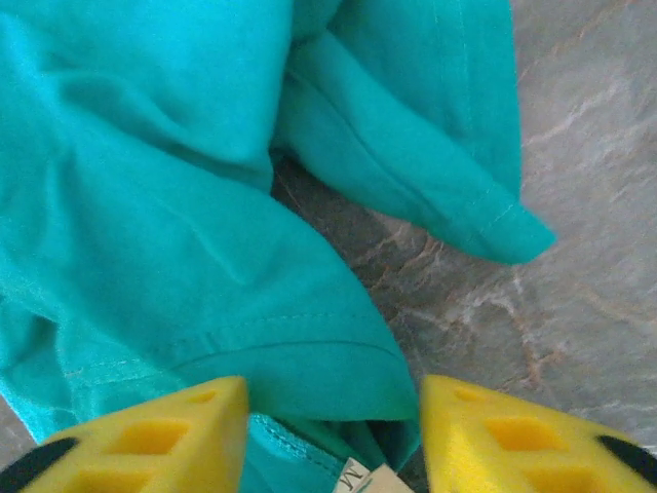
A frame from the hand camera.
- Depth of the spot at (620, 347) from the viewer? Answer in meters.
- 0.109 metres.
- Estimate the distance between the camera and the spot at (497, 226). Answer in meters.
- 0.102 metres.
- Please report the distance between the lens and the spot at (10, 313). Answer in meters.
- 0.106 metres.
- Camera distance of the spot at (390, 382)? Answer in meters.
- 0.094 metres.
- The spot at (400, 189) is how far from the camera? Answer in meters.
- 0.106 metres.
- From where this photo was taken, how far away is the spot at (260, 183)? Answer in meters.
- 0.099 metres.
